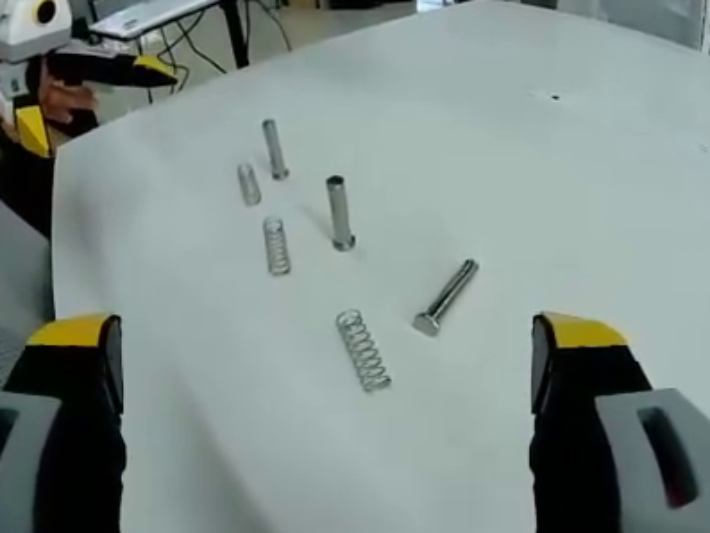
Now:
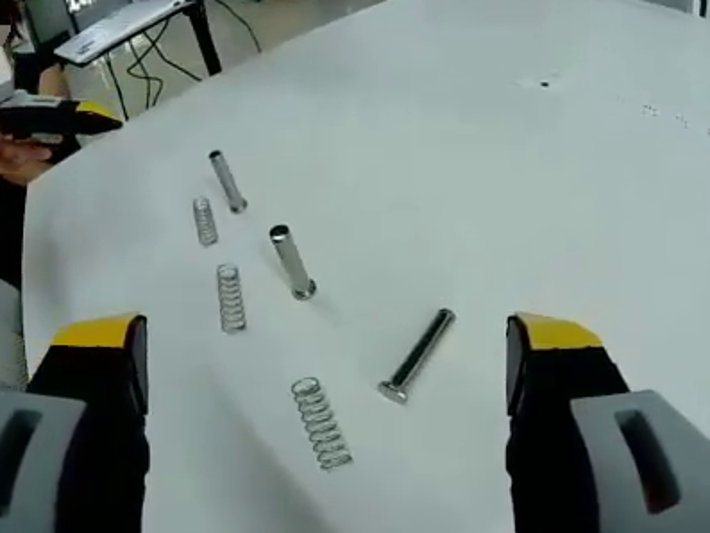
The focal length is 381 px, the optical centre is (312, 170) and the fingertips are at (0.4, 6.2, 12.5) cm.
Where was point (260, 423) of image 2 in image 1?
[305, 351]
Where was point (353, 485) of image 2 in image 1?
[388, 408]
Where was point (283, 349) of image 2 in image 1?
[326, 289]
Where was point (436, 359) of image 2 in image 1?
[463, 300]
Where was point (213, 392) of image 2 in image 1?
[260, 325]
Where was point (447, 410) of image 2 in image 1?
[473, 343]
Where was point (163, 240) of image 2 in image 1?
[209, 197]
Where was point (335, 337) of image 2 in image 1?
[373, 280]
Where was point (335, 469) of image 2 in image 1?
[375, 391]
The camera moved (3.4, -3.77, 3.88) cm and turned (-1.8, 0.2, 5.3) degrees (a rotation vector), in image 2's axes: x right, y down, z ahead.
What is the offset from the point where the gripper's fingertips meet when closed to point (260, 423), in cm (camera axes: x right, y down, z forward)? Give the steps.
Match in image 1: (305, 351)
Lens distortion: too large to triangulate
Estimated depth ≈ 17.4 cm
Right of the camera ≈ -2.9 cm
Down from the camera ≈ 13.9 cm
From the fingertips = (right, down, depth) - fingertips = (-2.9, 13.9, 17.4) - (0.4, 6.2, 12.5) = (-3.3, 7.7, 4.9) cm
Between the fingers? no
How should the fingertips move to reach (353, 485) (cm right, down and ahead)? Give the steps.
Match in image 1: (388, 408)
Lens distortion: too large to triangulate
Estimated depth ≈ 13.6 cm
Right of the camera ≈ 1.9 cm
Down from the camera ≈ 15.3 cm
From the fingertips = (right, down, depth) - fingertips = (1.9, 15.3, 13.6) - (0.4, 6.2, 12.5) = (1.5, 9.1, 1.1) cm
Between the fingers? no
